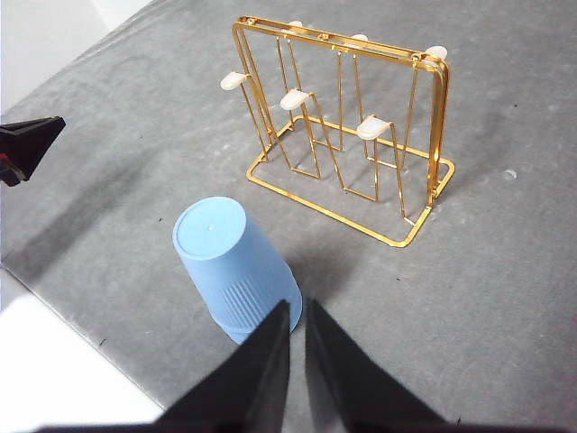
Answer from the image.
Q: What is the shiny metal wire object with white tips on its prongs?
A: It is a rack for holding cups or mugs.
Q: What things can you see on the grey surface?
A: A blue cup and a gold wire rack.
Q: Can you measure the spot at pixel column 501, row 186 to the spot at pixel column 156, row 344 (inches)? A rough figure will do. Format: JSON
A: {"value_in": 15}
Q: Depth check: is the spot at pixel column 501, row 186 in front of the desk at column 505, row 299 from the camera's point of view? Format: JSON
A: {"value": false}
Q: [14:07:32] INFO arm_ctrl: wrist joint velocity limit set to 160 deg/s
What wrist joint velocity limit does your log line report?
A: 160 deg/s
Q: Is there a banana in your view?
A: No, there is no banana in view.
